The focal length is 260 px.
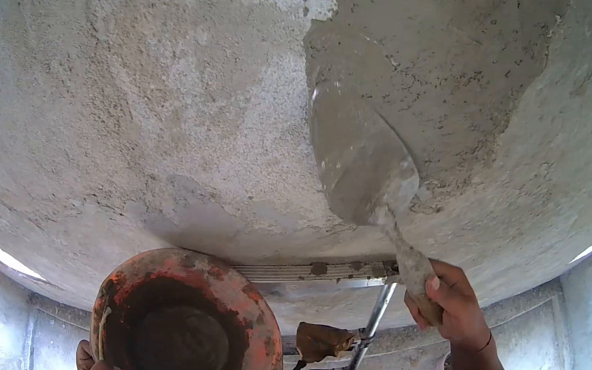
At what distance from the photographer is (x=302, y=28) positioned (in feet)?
0.448

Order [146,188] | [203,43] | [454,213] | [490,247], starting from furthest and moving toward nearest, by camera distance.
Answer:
[490,247] → [454,213] → [146,188] → [203,43]

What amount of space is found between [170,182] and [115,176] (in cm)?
7.1

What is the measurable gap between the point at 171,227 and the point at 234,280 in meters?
0.140

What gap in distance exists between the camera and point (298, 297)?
2.170ft

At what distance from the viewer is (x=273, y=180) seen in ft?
0.841

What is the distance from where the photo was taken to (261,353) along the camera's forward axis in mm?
354

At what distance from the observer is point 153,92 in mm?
166

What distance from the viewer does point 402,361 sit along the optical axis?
1618 millimetres

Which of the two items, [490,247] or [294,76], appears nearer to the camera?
[294,76]

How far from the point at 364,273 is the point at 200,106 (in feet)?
1.281

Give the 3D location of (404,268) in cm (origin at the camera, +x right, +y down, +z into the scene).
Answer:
(10.6, 8.0, 22.6)

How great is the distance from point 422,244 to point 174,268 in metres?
0.423

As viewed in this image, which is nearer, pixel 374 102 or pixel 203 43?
pixel 203 43

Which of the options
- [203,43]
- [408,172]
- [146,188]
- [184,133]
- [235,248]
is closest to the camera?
[203,43]

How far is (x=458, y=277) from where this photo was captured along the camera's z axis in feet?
0.790

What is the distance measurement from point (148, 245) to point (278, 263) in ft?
0.762

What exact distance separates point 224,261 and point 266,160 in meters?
0.253

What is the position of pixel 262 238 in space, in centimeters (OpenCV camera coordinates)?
(-4.8, 7.6, 36.1)

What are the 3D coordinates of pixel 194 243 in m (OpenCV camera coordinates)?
(-0.157, 0.089, 0.367)

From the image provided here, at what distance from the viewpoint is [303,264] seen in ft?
1.461

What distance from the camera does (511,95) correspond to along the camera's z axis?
15.7 centimetres

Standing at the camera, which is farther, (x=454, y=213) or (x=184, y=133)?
(x=454, y=213)
